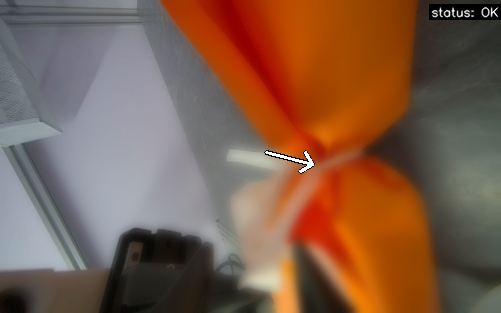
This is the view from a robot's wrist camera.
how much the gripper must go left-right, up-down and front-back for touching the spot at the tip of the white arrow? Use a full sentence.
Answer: For the tool tip to get to the spot at the tip of the white arrow, move it 4.4 cm right, 2.1 cm up and 4.8 cm forward.
